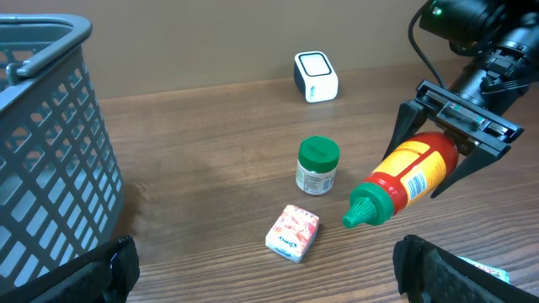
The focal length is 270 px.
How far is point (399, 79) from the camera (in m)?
0.807
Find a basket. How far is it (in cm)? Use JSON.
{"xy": [61, 177], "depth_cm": 27.7}
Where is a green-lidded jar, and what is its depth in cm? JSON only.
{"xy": [318, 154], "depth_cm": 43.9}
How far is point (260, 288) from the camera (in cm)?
36.3
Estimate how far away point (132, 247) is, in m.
0.095
